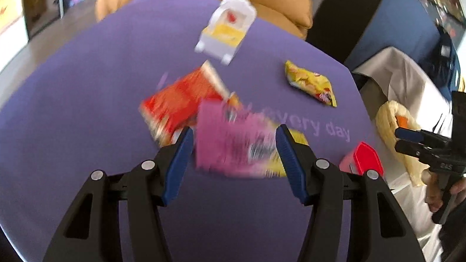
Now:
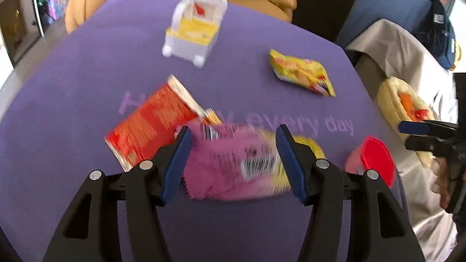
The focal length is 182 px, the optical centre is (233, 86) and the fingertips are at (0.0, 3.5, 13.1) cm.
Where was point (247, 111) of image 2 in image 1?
[264, 105]
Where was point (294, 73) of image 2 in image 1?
[304, 82]
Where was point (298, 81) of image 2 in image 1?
[306, 89]
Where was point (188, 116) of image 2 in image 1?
[214, 96]
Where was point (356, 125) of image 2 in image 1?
[352, 134]
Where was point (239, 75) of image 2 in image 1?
[258, 75]
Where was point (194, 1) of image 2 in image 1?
[229, 8]
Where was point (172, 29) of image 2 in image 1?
[208, 28]
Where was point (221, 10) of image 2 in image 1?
[249, 20]
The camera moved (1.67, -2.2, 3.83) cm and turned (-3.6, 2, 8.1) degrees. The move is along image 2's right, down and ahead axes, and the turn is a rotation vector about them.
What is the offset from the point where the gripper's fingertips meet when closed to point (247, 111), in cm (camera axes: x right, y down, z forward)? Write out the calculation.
Same point in image 1: (264, 105)
Lens distortion: small
With the camera's turn undone = (264, 105) rotated by (3.6, -2, -8.1) degrees = (259, 89)
Shift in y = 89 − 111 = -22 px
Pixels from centre = 89 − 86 = 3 px
Depth = (focal length × move down − pixels from centre × move ahead) / shift = (182 × (-2.2) − 3 × 3.83) / (-22) = (-400.4 − 11.49) / (-22) = -411.89 / (-22) = 18.7 cm
Right of the camera = (x − centre x) × depth / focal length = (247 − 233) × 18.7 / 182 = 1.4 cm
Down from the camera = (y − centre y) × depth / focal length = (111 − 86) × 18.7 / 182 = 2.6 cm
Offset = (right, down, depth) − fingertips = (1.4, 2.6, 18.7) − (0.0, 3.5, 13.1) = (1.4, -0.9, 5.6) cm
Between the fingers? no
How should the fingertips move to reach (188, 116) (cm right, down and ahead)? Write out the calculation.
Same point in image 1: (214, 96)
Lens distortion: small
With the camera's turn undone = (214, 96) rotated by (3.6, -2, -8.1) degrees = (208, 88)
Shift in y = 88 − 116 = -28 px
Pixels from centre = 88 − 86 = 2 px
Depth = (focal length × move down − pixels from centre × move ahead) / shift = (182 × (-2.2) − 2 × 3.83) / (-28) = (-400.4 − 7.66) / (-28) = -408.06 / (-28) = 14.6 cm
Right of the camera = (x − centre x) × depth / focal length = (188 − 233) × 14.6 / 182 = -3.6 cm
Down from the camera = (y − centre y) × depth / focal length = (116 − 86) × 14.6 / 182 = 2.4 cm
Offset = (right, down, depth) − fingertips = (-3.6, 2.4, 14.6) − (0.0, 3.5, 13.1) = (-3.6, -1.1, 1.5) cm
Between the fingers? no
